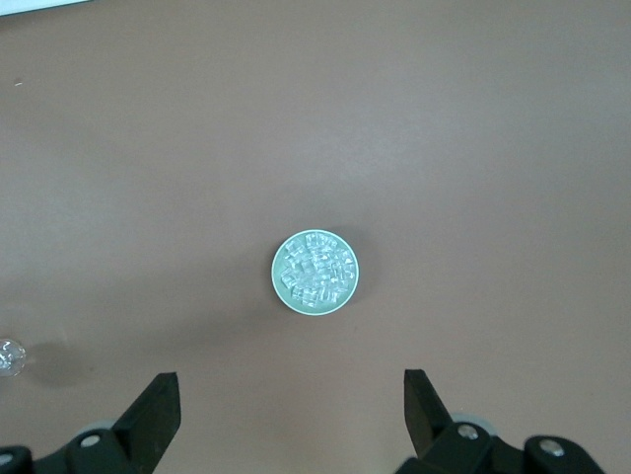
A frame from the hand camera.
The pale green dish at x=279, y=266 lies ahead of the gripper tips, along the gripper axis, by 17.1 in.
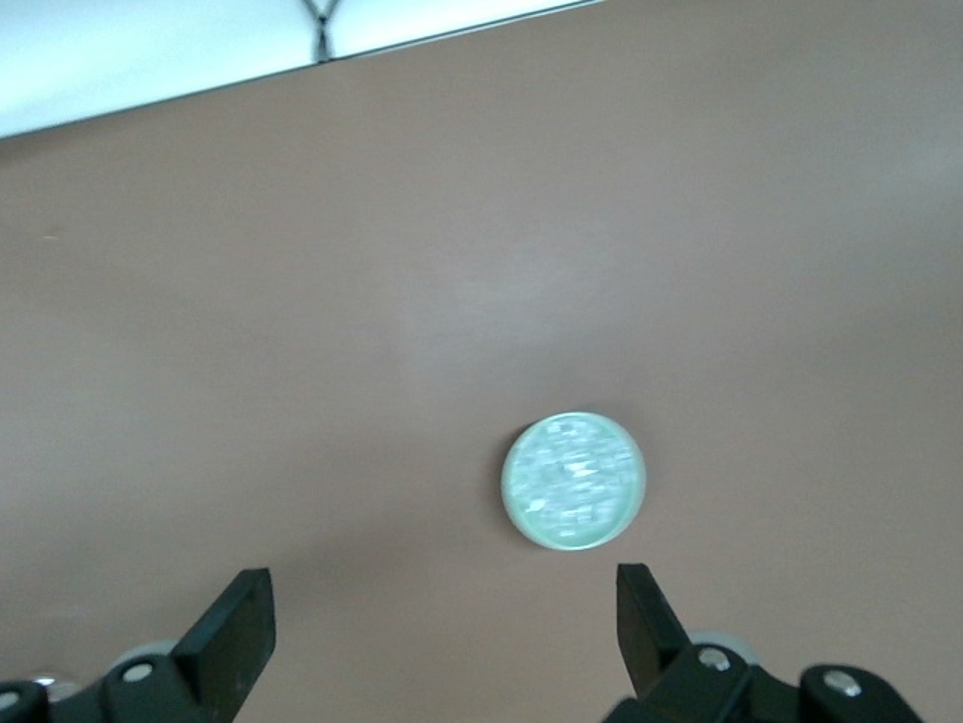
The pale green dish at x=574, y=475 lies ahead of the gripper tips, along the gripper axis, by 16.2 in.
